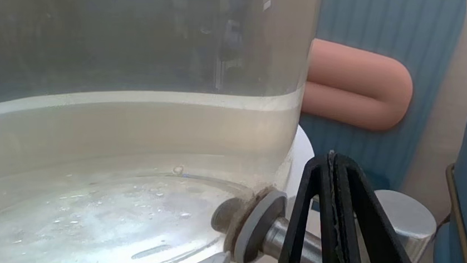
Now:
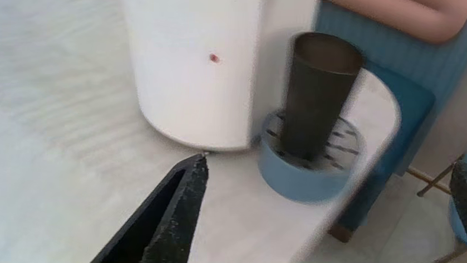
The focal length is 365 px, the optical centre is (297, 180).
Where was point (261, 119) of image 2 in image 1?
out of view
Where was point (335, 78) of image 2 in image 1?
out of view
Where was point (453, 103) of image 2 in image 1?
[409, 184]
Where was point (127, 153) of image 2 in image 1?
out of view
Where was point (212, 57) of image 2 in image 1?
out of view
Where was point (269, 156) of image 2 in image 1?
out of view
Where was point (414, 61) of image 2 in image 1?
[362, 148]
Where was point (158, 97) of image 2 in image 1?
out of view
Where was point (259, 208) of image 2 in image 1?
out of view
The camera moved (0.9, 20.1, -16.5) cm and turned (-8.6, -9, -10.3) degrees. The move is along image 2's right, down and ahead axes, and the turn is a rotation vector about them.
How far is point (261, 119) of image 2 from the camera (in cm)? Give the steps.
Match in image 1: out of view, so can't triangulate
Depth by eye: about 45.3 cm
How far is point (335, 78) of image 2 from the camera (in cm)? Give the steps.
Match in image 1: out of view, so can't triangulate
Depth by eye: about 34.2 cm
